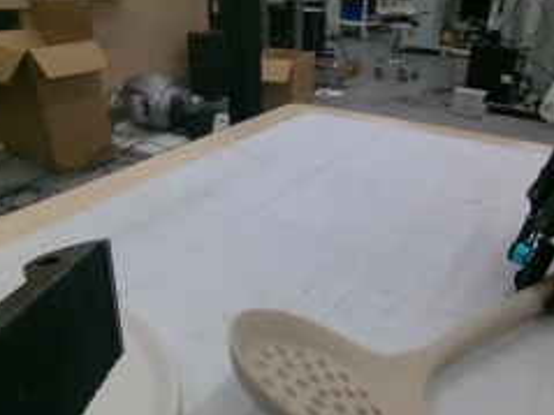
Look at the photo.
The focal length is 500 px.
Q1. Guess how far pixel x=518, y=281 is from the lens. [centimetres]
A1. 32.6 centimetres.

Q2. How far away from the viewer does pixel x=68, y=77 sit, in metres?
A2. 2.122 metres.

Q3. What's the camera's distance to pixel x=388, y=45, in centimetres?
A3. 438.7 centimetres.

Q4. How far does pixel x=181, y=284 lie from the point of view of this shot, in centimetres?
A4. 34.7 centimetres.

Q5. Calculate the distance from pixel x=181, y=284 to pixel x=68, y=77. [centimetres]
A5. 202.5 centimetres.

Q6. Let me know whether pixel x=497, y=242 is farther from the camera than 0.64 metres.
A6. No.

